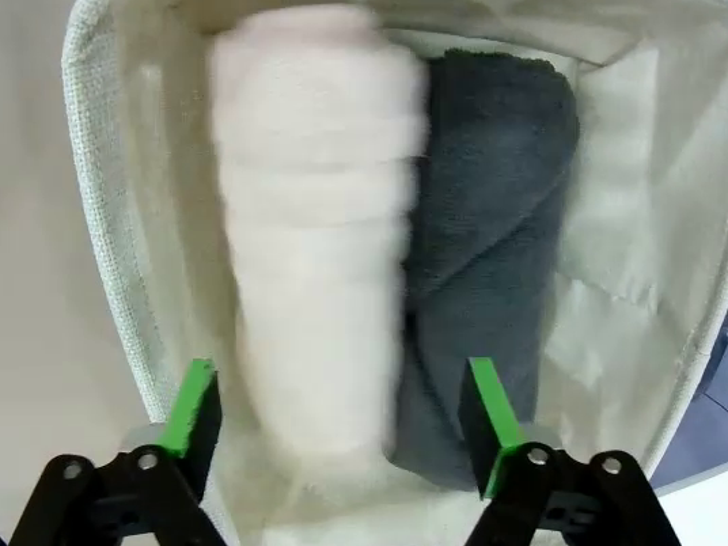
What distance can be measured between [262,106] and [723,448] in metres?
2.309

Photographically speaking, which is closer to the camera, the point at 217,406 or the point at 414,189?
the point at 217,406

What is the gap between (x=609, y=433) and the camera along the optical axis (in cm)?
24.7

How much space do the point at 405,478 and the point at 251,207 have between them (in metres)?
0.187

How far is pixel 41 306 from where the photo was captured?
25.4cm

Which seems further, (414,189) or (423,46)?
(423,46)

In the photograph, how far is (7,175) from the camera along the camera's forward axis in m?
0.214

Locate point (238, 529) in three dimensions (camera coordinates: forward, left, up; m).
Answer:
(0.218, 0.062, -0.128)

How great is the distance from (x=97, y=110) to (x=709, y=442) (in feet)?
7.703

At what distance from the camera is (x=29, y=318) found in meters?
0.257

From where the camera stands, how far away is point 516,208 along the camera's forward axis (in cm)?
17.4

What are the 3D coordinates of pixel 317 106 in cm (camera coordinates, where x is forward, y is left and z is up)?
(14.9, 1.5, 5.3)

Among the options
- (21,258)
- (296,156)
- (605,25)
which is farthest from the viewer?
(21,258)

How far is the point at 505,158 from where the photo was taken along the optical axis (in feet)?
0.546

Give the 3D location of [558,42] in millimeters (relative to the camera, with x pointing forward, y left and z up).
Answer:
(204, -94, 109)

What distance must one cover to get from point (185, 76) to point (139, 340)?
0.339ft

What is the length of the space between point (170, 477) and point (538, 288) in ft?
0.533

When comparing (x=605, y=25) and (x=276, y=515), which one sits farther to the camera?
(x=276, y=515)

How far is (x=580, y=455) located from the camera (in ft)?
0.890

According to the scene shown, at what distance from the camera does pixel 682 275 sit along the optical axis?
0.191 metres

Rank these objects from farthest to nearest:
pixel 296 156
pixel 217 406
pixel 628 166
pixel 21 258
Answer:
pixel 21 258 → pixel 628 166 → pixel 296 156 → pixel 217 406

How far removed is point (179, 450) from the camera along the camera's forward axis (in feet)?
0.329

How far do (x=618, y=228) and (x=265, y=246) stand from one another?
0.177 meters
